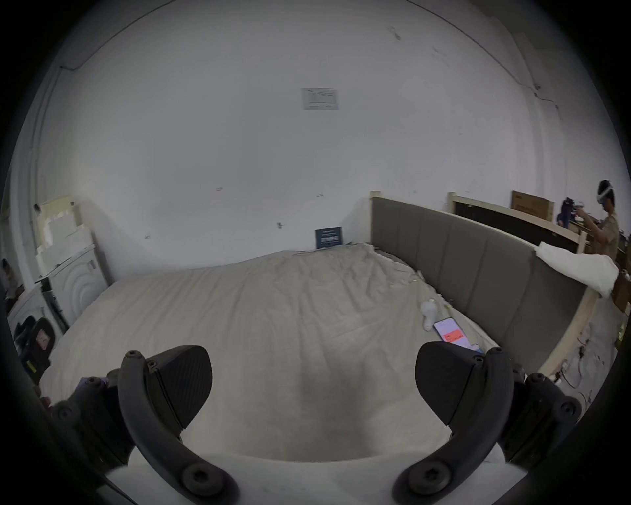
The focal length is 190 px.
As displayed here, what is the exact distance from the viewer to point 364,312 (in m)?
0.559

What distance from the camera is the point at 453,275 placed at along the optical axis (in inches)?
19.19

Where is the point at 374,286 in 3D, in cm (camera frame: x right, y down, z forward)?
(22.0, 12.6, 67.9)

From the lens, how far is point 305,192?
3.515 feet

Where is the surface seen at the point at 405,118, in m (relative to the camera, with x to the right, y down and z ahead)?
(0.622, -0.931, 0.980)

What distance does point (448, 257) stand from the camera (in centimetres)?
50.8

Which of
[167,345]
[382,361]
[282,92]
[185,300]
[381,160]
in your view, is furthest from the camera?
[381,160]

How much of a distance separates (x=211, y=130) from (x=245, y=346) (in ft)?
3.715

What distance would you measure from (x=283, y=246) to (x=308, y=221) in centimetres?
21.9

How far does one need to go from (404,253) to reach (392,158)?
70.6 centimetres

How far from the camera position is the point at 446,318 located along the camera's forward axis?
17.99 inches

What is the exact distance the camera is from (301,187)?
105.8 centimetres

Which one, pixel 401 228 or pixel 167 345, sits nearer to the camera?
pixel 167 345

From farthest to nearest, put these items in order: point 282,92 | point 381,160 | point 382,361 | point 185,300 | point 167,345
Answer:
point 381,160 > point 282,92 > point 185,300 > point 167,345 > point 382,361

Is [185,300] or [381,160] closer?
[185,300]

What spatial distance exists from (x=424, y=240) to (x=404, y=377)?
0.488 meters

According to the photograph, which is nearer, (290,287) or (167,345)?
(167,345)

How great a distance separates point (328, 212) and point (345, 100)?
2.434 ft

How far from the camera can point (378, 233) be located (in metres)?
1.030

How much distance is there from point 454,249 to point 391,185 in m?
0.798

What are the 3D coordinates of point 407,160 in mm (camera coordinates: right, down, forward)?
(634, -642, 1092)

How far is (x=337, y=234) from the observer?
119.5cm

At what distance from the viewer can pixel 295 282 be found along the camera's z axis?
78.8 centimetres
